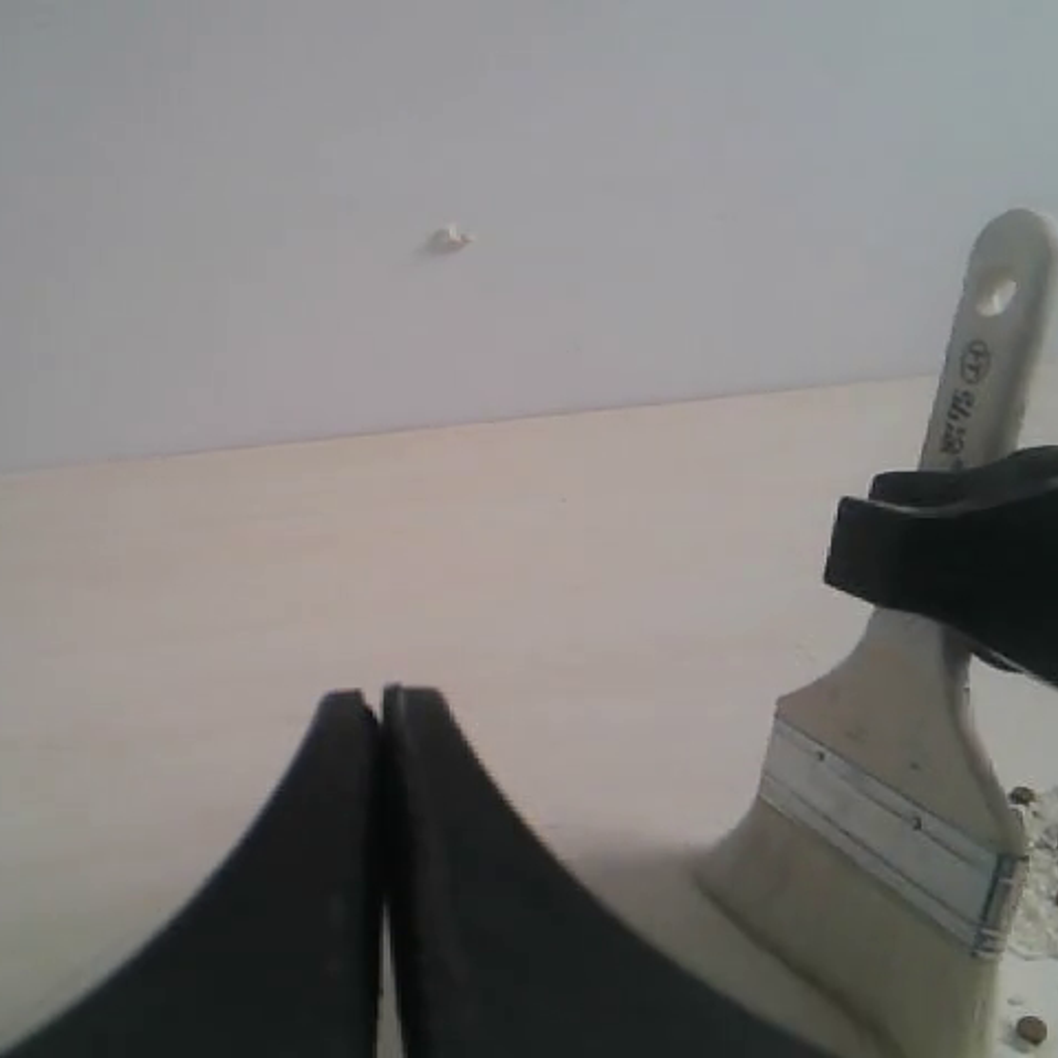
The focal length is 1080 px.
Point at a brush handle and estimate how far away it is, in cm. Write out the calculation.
Location: (1006, 296)
Endpoints: (952, 334), (1036, 354)
Apparent size = √((1036 - 952)² + (354 - 334)²) = 86 px
Actual size ≈ 1.9 cm
Distance = focal length · actual size / apparent size = 1080 · 1.9 / 86 = 23.9 cm
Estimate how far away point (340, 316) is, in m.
0.68
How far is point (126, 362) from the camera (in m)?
0.68
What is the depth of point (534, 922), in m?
0.07
